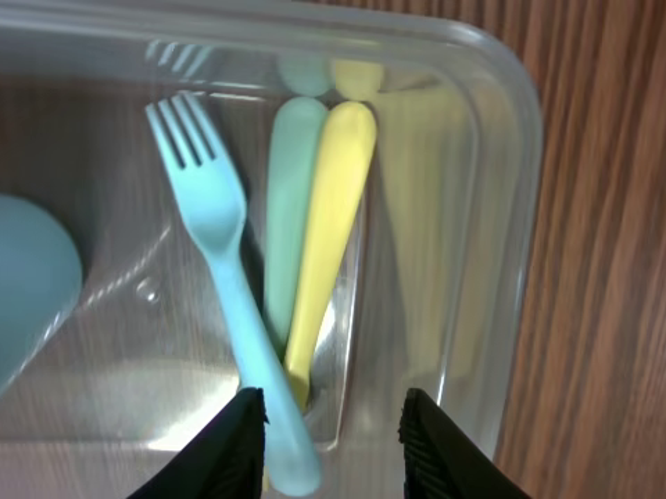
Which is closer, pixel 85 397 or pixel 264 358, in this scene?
pixel 264 358

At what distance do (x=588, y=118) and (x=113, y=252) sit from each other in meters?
0.193

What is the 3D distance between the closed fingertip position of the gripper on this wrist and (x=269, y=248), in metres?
0.087

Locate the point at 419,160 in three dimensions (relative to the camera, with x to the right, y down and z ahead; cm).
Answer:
(3.3, -3.5, 17.4)

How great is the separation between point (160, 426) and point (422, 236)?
0.144 meters

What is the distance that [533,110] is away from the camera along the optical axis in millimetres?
170

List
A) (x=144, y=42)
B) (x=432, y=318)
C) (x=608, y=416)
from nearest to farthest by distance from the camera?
(x=144, y=42) < (x=432, y=318) < (x=608, y=416)

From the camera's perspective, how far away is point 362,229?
0.592 feet

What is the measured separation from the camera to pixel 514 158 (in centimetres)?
17.6

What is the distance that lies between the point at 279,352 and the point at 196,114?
0.095 m

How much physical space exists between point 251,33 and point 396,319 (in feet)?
0.410

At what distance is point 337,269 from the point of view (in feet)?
0.569

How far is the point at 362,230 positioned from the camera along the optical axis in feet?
0.593

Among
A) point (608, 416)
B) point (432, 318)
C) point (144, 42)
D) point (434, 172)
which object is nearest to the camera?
point (144, 42)

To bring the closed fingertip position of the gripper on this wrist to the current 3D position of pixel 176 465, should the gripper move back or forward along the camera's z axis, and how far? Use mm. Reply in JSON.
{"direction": "back", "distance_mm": 33}

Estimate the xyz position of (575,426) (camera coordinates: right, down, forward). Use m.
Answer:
(0.122, 0.089, 0.224)

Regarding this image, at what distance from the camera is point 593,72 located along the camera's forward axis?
16.8cm

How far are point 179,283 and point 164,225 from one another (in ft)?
0.080

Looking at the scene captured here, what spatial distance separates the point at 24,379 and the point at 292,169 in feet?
0.475

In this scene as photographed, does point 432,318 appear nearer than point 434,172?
No

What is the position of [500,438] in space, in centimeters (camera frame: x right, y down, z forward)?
(8.3, 9.4, 22.2)

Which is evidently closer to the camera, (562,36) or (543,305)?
(562,36)

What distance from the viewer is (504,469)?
22.9 cm

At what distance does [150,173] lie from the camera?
0.166 m

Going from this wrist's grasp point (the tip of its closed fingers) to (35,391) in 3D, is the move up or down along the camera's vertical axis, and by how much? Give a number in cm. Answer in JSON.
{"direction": "down", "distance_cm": 2.7}

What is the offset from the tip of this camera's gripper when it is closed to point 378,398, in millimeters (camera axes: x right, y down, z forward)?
(21, 35, 113)

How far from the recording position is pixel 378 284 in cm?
18.9
